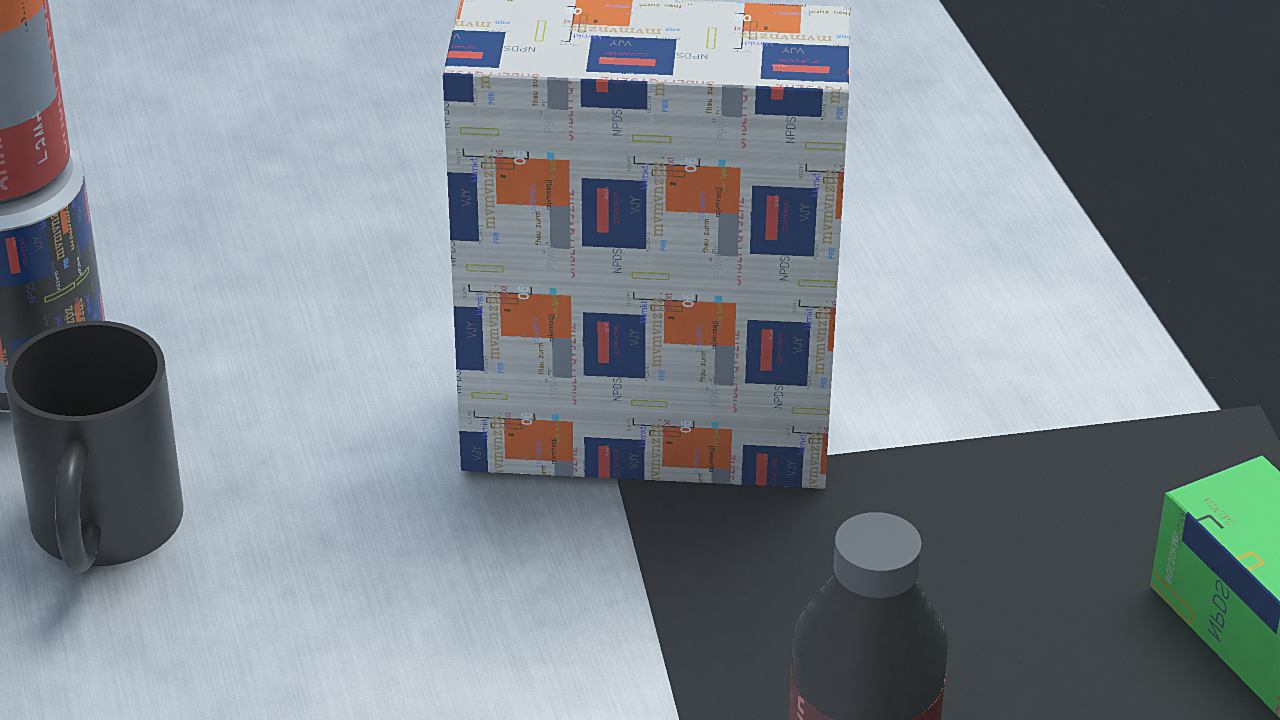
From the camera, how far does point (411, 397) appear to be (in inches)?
51.52

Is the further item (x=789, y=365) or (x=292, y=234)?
(x=292, y=234)

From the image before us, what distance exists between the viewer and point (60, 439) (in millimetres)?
1177

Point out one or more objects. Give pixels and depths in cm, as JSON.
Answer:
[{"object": "bottle", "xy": [870, 632], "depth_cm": 100.5}, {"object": "box", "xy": [646, 236], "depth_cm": 117.8}]

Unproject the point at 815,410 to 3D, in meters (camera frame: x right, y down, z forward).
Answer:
(0.075, 0.022, 1.231)

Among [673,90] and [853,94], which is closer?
[673,90]

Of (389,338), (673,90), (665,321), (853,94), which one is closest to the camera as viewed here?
(673,90)

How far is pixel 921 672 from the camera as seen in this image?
101.4 centimetres

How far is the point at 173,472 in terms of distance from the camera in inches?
48.16

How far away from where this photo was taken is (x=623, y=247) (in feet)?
3.88

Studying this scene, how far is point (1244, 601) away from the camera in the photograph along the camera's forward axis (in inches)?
45.26

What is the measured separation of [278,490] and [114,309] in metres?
0.16

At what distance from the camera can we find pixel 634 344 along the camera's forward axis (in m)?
1.22

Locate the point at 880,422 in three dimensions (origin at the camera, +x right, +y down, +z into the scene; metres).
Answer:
(0.109, 0.028, 1.296)

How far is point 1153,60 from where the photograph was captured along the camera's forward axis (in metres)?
3.09

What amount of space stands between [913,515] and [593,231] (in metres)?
0.20

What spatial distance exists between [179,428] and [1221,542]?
0.46m

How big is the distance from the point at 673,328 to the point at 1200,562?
23.8 cm
